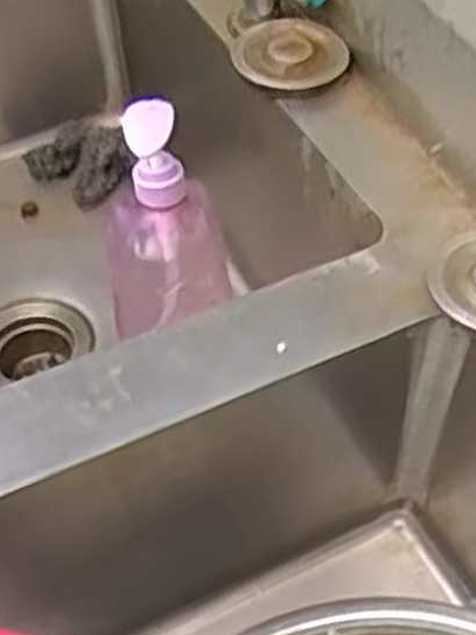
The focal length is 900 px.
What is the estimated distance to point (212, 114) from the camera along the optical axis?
1088mm

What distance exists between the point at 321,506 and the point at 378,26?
0.342 metres

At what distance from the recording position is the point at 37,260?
885mm

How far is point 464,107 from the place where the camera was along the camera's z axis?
593 millimetres

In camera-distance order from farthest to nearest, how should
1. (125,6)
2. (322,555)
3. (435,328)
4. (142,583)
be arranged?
(125,6) > (322,555) > (142,583) > (435,328)

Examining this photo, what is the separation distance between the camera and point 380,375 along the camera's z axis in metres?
0.555

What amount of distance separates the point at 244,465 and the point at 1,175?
51.3cm

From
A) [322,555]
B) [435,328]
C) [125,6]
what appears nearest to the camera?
[435,328]

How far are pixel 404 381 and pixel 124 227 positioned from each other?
8.86 inches

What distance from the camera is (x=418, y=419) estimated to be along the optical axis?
597 mm

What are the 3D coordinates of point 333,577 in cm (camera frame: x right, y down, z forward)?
(7.4, 20.4, 68.1)

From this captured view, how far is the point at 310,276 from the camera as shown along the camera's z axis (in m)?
0.551

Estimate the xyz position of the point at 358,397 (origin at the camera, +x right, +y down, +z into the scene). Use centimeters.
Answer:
(7.7, 5.2, 56.7)

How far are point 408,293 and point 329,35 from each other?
0.251m

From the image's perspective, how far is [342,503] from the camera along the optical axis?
2.190ft

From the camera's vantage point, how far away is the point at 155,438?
48.0cm

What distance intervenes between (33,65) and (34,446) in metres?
0.597

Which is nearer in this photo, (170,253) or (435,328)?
(435,328)

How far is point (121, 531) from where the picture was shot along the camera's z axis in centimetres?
53.9

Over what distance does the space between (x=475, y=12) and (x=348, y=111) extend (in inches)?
5.55

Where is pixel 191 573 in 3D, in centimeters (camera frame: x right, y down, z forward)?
(-3.4, 18.8, 64.4)

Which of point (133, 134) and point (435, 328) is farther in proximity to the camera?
point (133, 134)

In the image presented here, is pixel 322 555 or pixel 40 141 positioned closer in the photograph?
pixel 322 555
